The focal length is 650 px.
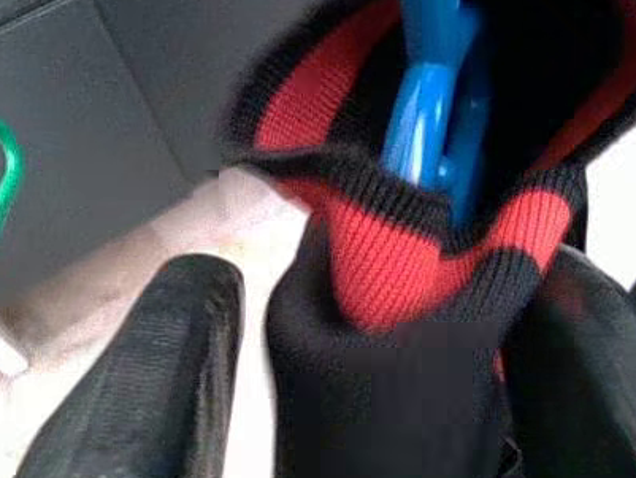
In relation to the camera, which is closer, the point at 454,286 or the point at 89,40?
the point at 454,286

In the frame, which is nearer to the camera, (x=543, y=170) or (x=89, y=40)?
(x=543, y=170)

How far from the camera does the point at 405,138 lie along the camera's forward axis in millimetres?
78

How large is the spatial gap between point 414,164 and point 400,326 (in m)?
0.020

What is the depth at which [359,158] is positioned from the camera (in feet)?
0.231

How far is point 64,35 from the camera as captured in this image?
0.673 meters

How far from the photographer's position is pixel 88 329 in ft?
3.434

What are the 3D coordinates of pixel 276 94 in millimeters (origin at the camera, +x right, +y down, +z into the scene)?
(-6, -20, 89)

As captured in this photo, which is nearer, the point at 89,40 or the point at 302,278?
the point at 302,278

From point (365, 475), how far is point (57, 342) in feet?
3.491

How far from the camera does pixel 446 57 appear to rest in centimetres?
7.9

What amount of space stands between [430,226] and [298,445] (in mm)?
33

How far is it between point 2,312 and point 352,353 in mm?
1091

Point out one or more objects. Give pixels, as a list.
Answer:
- blue plastic hanger (425,54)

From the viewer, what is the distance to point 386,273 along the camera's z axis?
7.3cm

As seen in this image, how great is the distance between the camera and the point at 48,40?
66.8 cm

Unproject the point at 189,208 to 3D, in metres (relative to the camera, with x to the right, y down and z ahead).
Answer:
(-0.233, -0.054, 1.170)

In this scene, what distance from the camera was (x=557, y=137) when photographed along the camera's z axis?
87mm
